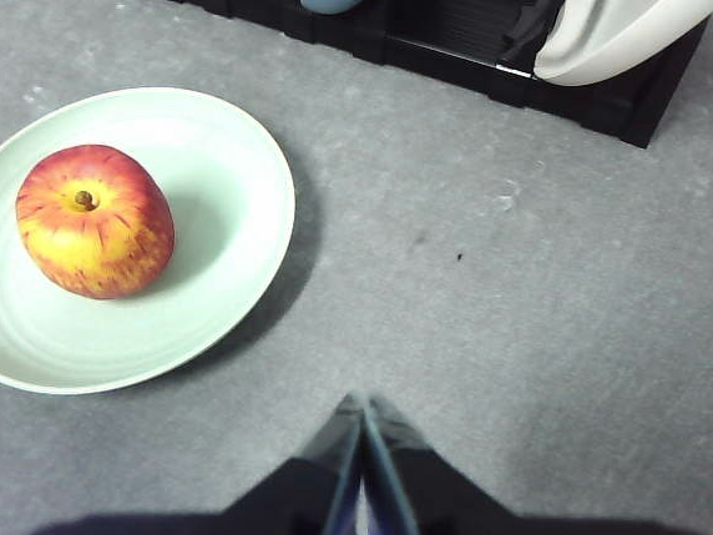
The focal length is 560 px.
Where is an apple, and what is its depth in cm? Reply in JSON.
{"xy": [95, 221], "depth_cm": 25.6}
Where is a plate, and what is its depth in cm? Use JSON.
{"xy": [236, 225], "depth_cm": 32.7}
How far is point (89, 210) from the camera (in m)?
0.263
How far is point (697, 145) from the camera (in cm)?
33.9
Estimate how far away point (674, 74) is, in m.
0.297
